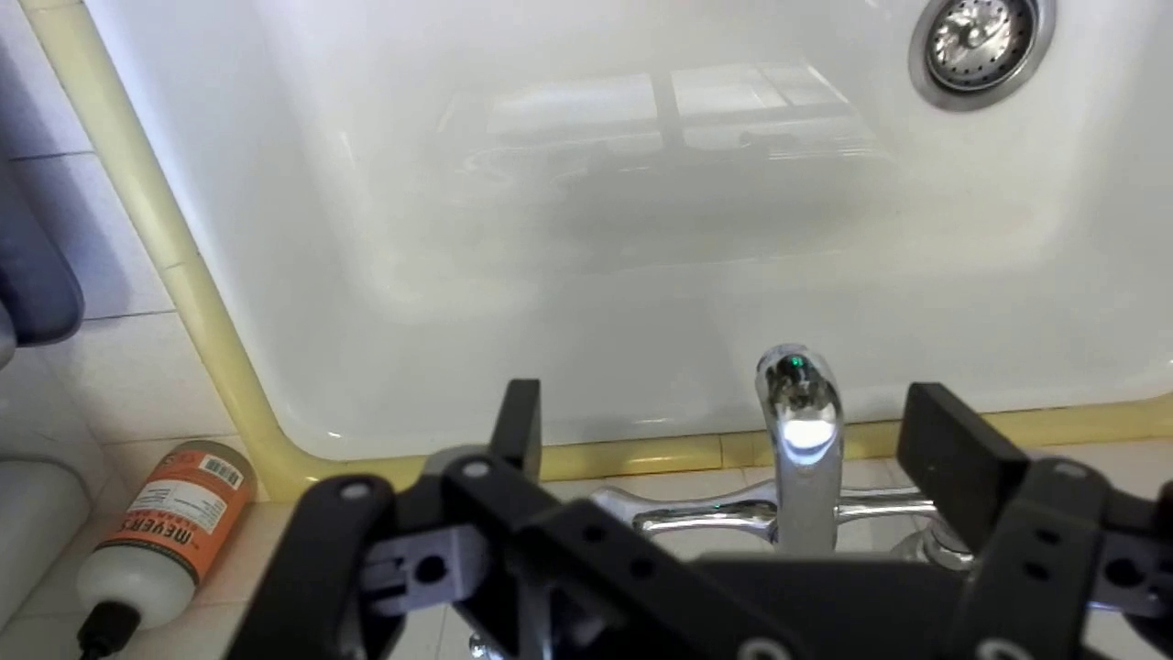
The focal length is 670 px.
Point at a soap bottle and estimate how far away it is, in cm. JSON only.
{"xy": [144, 569], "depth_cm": 42.2}
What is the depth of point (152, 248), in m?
0.428
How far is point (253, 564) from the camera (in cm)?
49.9
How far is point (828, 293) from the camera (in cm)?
60.7
